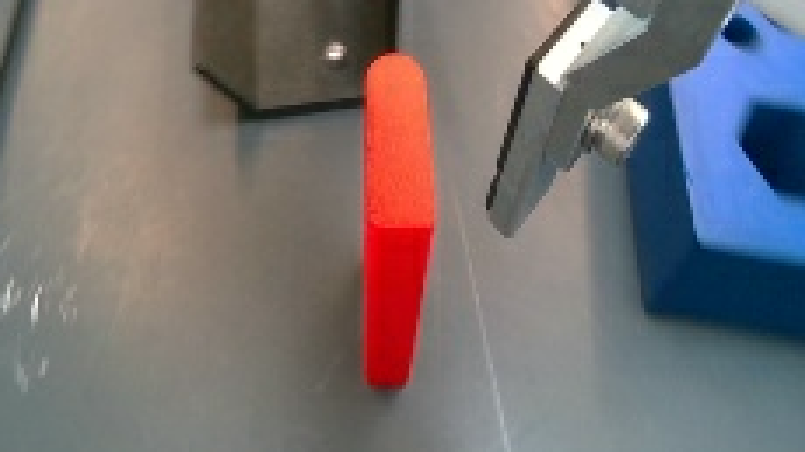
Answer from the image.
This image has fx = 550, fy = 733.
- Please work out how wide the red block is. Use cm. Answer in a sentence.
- I'd estimate 2.0 centimeters.
